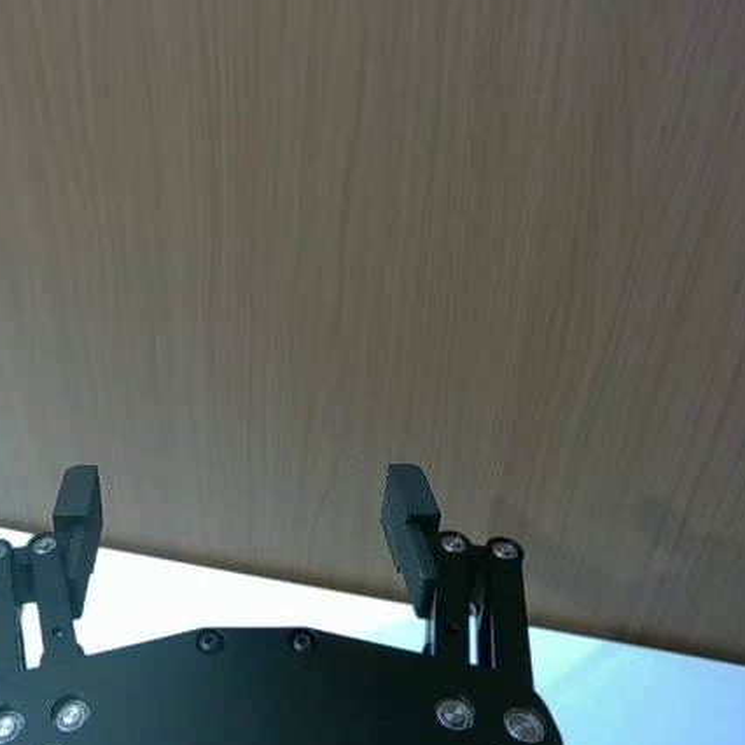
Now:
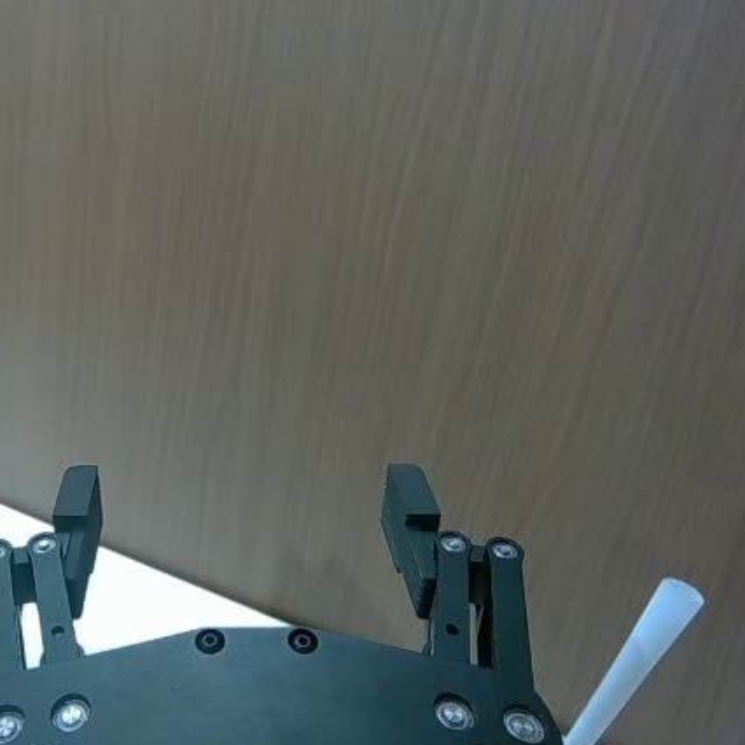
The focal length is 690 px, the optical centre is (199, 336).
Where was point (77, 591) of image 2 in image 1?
on the gripper
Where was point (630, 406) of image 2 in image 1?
[391, 281]
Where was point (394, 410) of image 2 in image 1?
[154, 326]
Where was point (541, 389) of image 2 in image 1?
[297, 278]
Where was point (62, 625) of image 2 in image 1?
on the gripper
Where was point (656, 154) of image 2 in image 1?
out of view
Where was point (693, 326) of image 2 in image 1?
[439, 181]
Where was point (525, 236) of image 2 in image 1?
[237, 105]
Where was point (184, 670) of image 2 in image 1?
on the gripper
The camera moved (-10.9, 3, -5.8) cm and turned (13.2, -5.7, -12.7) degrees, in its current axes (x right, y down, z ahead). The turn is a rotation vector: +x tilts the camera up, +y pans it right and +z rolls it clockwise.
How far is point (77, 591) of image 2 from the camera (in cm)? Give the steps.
Match in image 1: it moves with the camera, so can't triangulate
Depth ≈ 14.2 cm
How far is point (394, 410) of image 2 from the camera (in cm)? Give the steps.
Match in image 1: (154, 326)
Lens distortion: small
Without the rotation = (154, 326) rotated by (-13.2, 5.7, 12.7) degrees = (208, 484)
Shift in x = 208 - 394 = -186 px
Pixels from centre = 208 - 199 = 9 px
Depth = (focal length · move right - pixels from centre · move ahead) / shift = (690 · (-10.9) - 9 · (-5.8)) / (-186) = (-7521 - (-52.2)) / (-186) = -7468.8 / (-186) = 40.2 cm
